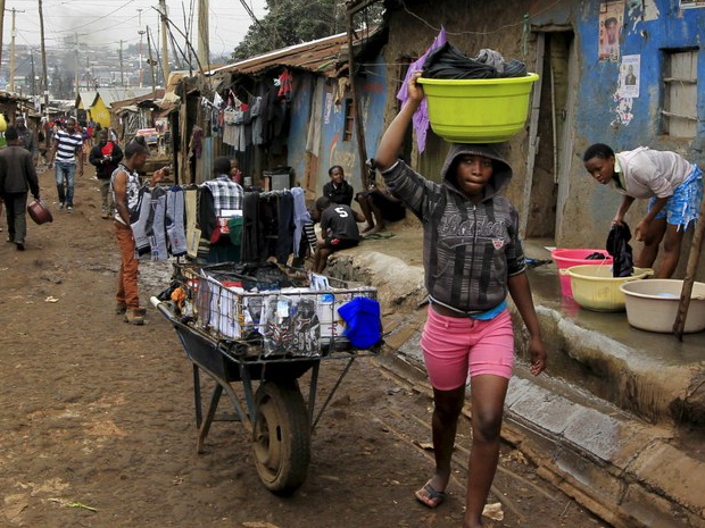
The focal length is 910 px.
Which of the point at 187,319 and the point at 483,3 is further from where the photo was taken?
the point at 483,3

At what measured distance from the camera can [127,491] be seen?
4956 millimetres

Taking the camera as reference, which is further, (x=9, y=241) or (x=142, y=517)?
(x=9, y=241)

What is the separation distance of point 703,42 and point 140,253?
16.6 feet

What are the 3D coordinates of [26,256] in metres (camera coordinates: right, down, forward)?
(-4.58, -0.11, 13.04)

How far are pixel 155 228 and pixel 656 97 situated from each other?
4423 mm

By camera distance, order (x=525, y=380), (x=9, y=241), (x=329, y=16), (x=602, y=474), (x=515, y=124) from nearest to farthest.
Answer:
(x=515, y=124), (x=602, y=474), (x=525, y=380), (x=9, y=241), (x=329, y=16)

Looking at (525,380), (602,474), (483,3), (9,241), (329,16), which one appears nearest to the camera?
(602,474)

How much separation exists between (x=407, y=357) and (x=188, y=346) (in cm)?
305

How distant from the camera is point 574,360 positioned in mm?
6300

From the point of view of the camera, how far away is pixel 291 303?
15.1 feet

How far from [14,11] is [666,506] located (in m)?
71.3

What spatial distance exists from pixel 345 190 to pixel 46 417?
7240 millimetres

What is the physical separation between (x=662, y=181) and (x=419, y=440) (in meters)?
2.65

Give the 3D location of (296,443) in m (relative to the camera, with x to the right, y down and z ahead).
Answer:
(-0.29, 0.91, 4.65)

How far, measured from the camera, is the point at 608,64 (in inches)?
325

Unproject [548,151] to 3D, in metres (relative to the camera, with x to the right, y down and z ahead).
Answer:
(2.12, -1.22, 9.81)

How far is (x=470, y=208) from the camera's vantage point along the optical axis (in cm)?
430

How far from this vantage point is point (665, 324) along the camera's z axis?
6.07 metres

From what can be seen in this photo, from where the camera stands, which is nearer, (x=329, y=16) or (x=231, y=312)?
(x=231, y=312)

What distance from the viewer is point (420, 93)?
423cm

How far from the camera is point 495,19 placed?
10.3m

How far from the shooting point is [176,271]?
569cm
